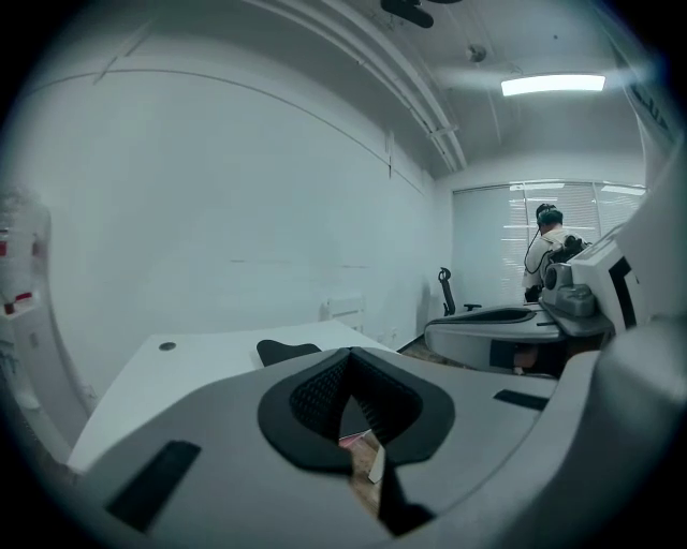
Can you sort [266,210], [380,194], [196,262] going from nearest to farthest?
[196,262], [266,210], [380,194]

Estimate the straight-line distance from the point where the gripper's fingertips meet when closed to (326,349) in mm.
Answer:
550

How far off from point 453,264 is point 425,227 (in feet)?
2.40

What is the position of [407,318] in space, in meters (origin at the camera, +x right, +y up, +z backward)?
(0.777, -0.564, -1.859)

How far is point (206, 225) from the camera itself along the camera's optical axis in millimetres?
601

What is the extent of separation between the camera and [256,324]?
2.529ft

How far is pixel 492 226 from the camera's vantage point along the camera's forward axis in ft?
5.91

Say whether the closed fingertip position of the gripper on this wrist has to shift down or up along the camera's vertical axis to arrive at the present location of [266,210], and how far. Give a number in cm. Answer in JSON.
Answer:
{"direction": "up", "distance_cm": 39.0}

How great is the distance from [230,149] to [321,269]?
880 millimetres

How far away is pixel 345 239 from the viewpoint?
1179mm

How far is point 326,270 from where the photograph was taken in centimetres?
107.8

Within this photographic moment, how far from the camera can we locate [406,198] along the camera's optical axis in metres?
1.78

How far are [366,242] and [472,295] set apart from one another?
1905 mm

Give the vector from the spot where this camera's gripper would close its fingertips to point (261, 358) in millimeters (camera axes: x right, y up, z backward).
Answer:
(-283, -234, -361)

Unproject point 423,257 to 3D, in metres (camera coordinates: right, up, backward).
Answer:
(1.125, 0.213, -2.141)

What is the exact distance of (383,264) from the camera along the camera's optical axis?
1505 millimetres

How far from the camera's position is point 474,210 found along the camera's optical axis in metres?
1.97

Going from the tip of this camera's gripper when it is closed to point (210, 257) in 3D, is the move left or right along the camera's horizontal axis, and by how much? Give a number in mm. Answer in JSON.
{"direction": "left", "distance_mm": 621}

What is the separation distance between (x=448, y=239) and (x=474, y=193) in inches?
33.89

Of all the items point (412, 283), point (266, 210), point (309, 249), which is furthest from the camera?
point (412, 283)

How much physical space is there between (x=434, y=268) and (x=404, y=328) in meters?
1.23

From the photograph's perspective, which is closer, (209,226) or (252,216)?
(209,226)

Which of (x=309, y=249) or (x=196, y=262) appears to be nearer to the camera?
(x=196, y=262)

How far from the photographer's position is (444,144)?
5.875 feet

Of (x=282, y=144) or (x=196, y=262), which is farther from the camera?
(x=282, y=144)

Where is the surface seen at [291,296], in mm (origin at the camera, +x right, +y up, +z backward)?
(-304, -138, -911)

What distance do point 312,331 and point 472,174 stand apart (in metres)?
3.07
